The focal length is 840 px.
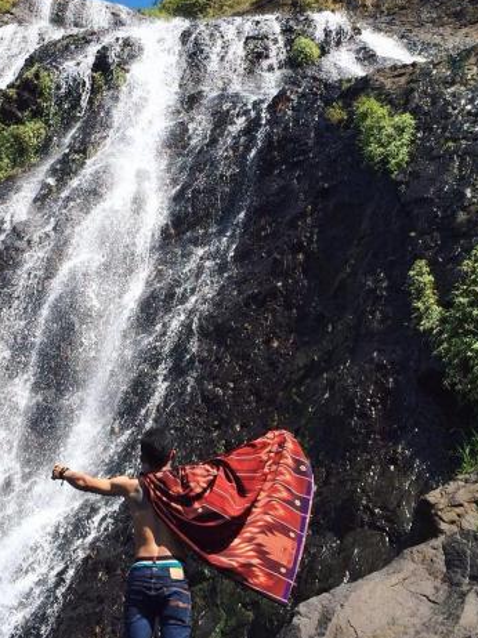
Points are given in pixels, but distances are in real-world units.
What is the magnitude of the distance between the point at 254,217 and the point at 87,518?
4.28m

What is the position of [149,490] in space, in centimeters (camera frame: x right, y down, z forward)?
(-52, 100, 495)

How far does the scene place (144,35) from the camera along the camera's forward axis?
16.8 metres

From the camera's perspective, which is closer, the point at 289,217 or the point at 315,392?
the point at 315,392

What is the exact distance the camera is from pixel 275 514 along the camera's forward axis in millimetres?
5342

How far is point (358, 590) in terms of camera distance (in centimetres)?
489

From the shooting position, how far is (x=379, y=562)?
19.5 ft

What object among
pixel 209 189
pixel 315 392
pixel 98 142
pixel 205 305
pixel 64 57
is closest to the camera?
pixel 315 392

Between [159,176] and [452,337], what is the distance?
6.98 meters

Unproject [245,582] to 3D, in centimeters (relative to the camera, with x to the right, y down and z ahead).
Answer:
(3, 149, 493)

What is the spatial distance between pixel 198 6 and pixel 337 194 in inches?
665

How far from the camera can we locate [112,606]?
720 cm

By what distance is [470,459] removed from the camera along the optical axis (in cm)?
610

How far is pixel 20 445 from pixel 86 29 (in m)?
13.5

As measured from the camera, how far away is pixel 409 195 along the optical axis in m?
8.46

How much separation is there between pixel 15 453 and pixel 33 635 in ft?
8.30

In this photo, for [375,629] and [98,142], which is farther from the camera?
[98,142]

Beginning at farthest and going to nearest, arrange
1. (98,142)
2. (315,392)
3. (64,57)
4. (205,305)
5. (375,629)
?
(64,57) → (98,142) → (205,305) → (315,392) → (375,629)

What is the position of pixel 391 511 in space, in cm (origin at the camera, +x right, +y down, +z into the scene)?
(108, 137, 622)

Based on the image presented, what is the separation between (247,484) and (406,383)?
2093 mm

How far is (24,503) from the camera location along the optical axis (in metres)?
9.06

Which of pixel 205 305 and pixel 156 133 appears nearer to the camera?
pixel 205 305

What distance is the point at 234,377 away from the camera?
28.2 feet
